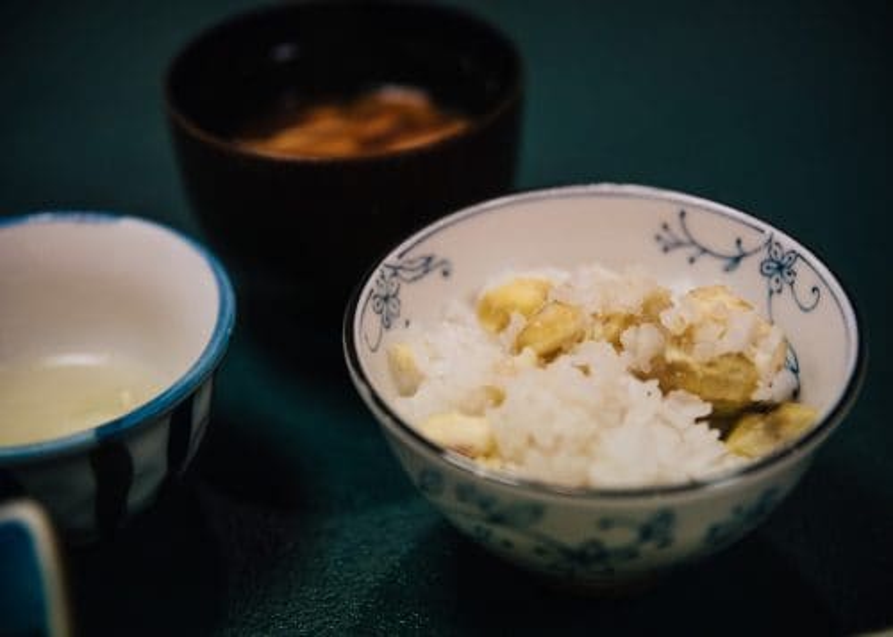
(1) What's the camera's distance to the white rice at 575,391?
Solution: The white rice at 575,391 is at a depth of 13.2 in.
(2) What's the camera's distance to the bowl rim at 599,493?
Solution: The bowl rim at 599,493 is at a depth of 12.0 in.
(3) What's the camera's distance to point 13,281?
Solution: Point 13,281 is at a depth of 16.7 in.
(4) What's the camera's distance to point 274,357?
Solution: Point 274,357 is at a depth of 18.0 in.
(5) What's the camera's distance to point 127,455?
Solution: Point 127,455 is at a depth of 13.8 in.
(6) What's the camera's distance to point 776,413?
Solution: Point 776,413 is at a depth of 13.6 in.
